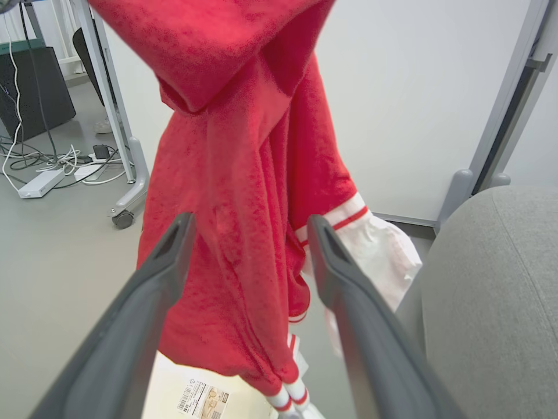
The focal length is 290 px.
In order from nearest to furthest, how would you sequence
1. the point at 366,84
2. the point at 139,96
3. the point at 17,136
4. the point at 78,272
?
the point at 366,84 < the point at 78,272 < the point at 139,96 < the point at 17,136

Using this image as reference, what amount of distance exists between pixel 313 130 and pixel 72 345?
69.8cm

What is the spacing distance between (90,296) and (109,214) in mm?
277

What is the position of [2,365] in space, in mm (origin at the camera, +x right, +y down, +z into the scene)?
(-571, 325, 511)

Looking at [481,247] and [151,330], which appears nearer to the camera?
[151,330]

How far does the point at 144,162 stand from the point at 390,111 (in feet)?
2.53

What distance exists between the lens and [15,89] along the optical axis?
1.41 m

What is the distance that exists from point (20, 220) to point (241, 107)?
1.21 meters

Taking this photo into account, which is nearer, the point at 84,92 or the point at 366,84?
the point at 366,84

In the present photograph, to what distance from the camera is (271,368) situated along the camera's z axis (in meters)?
0.14

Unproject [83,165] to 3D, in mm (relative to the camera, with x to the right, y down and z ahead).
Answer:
(-891, -201, 1204)

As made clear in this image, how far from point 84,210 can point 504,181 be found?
1267 mm

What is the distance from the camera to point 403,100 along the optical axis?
658 millimetres

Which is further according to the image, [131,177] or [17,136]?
[17,136]

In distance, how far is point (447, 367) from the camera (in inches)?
14.58

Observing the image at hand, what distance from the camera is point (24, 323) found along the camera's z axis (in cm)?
59.0

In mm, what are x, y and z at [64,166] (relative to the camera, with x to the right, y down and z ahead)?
(-999, -203, 1217)

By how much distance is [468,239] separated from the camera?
1.396 feet

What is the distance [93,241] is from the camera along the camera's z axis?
82.6 cm

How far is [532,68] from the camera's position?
0.57 meters

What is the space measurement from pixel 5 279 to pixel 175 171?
3.056ft

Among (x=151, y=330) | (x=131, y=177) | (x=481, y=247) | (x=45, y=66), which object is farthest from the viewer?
(x=45, y=66)

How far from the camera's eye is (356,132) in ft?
2.37
